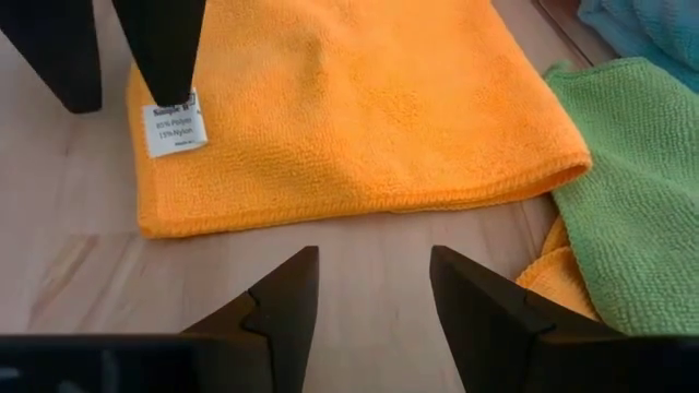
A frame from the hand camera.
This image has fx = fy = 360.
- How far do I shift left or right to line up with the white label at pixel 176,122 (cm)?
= left: 7.9
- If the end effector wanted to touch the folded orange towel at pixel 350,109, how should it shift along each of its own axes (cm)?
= left: 0.9, up: 3.7 and forward: 6.7
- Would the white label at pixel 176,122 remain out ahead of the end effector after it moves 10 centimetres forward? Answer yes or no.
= no
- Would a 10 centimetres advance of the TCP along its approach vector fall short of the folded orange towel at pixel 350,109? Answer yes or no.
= no
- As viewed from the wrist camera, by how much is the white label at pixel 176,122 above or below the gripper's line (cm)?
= up: 3.4
